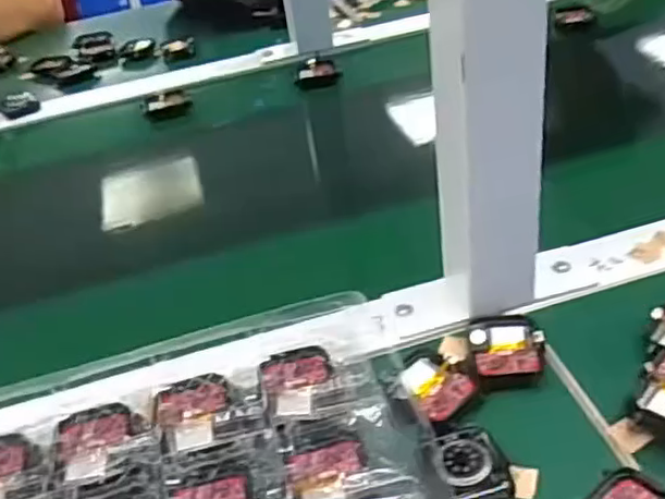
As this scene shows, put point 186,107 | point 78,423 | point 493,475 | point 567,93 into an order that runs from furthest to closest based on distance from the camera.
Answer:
point 567,93
point 186,107
point 78,423
point 493,475

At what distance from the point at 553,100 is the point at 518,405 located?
3.577 ft

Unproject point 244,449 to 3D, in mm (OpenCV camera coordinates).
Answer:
(-40, 91, 321)

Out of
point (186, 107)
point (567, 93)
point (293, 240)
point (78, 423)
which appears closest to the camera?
point (78, 423)

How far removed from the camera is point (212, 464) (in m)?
0.31

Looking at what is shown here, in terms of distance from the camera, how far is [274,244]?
2.543 feet

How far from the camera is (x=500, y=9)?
29.0cm

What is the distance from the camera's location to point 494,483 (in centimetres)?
29.9

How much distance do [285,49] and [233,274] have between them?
25.2 centimetres

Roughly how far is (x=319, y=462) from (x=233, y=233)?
1.559ft

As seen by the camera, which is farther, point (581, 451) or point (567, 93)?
point (567, 93)

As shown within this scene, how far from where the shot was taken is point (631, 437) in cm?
31.9

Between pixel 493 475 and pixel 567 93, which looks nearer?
pixel 493 475

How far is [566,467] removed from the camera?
1.020 feet

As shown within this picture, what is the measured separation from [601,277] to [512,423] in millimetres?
123

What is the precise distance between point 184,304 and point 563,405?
47.9cm

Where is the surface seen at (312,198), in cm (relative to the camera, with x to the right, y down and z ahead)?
(-2.2, -5.7, 78.2)

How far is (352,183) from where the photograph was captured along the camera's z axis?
0.78 metres

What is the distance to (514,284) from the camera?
37.8 centimetres

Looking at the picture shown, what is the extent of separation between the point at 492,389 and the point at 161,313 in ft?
1.50

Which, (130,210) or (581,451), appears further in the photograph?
(130,210)

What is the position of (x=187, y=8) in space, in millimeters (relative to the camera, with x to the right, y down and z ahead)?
(-195, -324, 943)

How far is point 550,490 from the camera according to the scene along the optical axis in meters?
0.30
